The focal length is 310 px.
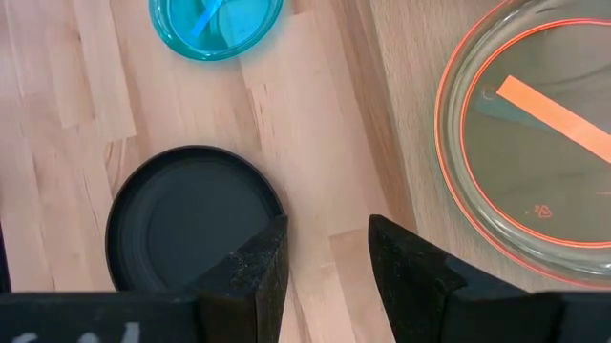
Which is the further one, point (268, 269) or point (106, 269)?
point (106, 269)

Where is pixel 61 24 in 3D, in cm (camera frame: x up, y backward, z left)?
(18.2, -37.1, 29.2)

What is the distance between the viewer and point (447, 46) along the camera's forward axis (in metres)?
0.173

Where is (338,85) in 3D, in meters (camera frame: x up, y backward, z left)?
(0.095, -0.329, -0.038)

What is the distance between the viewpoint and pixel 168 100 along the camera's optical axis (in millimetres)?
350

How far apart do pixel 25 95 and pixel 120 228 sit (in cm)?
20.9

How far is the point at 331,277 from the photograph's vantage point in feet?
1.043

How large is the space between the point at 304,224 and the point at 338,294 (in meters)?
0.080

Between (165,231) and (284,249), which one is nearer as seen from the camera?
(284,249)

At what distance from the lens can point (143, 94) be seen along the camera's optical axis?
354 mm

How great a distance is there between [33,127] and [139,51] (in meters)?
0.159

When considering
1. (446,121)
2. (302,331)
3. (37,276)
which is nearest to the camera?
(446,121)

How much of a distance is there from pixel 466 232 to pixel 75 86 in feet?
1.414

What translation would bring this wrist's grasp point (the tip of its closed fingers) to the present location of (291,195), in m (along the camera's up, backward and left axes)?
(-0.004, -0.218, 0.022)

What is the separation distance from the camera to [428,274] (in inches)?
2.64

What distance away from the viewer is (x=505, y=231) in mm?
159

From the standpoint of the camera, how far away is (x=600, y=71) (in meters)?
0.162

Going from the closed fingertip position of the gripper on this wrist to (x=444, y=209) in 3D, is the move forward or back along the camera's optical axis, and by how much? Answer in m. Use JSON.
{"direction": "forward", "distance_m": 0.059}

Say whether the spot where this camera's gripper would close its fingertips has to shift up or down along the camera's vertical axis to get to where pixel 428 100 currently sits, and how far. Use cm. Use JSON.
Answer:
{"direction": "up", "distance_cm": 6.0}

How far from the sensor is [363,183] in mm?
320

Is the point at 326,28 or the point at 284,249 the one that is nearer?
the point at 284,249

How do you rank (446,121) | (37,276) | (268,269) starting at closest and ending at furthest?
(268,269)
(446,121)
(37,276)

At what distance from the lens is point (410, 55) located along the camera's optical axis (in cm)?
17.5

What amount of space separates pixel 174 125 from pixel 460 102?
294mm

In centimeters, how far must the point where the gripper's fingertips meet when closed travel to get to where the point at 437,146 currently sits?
8.8

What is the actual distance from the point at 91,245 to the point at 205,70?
23.8cm

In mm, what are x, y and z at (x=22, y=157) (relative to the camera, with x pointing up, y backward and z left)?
(20, -367, 335)
